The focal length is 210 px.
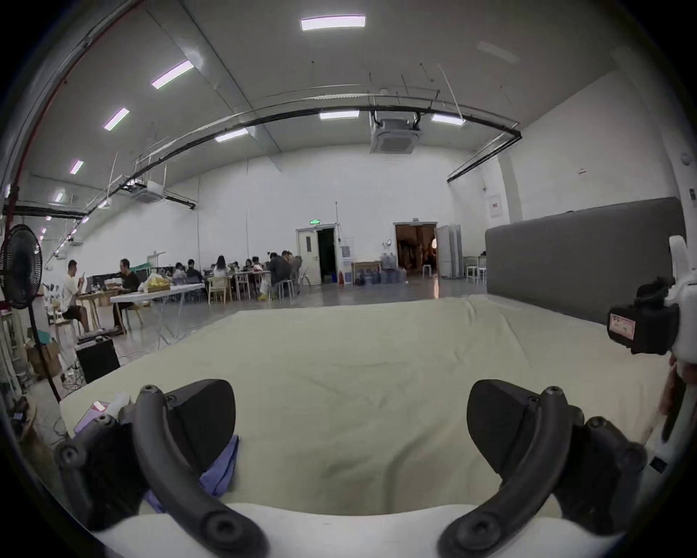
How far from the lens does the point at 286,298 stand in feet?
17.023

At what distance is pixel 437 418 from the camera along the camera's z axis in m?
0.329

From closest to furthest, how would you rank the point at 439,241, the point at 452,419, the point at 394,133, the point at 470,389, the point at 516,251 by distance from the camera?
the point at 452,419
the point at 470,389
the point at 516,251
the point at 394,133
the point at 439,241

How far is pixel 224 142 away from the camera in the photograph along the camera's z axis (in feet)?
17.574

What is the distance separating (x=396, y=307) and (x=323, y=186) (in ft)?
22.685

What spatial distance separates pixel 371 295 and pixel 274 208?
4966 mm

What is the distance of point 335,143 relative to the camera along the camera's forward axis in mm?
6778

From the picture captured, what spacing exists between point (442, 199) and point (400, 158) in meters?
2.274

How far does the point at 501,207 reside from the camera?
621.9 cm

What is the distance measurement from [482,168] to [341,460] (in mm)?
9964

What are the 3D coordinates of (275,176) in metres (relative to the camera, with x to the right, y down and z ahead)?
(-2.823, -3.986, 6.987)

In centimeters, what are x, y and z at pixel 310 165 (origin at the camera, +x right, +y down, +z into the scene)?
(-143.5, -430.7, 698.0)

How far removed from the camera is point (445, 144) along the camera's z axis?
6.696m

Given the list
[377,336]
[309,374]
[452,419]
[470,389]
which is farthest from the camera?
[377,336]

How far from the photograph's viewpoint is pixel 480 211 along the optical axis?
7.151 metres

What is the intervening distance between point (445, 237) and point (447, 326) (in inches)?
258.81

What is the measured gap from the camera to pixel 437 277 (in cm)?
719.2

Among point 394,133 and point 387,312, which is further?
point 394,133

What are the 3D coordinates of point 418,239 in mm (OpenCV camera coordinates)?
(2787, -1625, 7870)

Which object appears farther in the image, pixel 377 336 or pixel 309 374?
pixel 377 336

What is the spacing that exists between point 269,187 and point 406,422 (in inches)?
326.78

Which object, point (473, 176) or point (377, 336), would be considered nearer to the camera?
point (377, 336)

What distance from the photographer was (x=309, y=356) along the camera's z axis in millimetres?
680
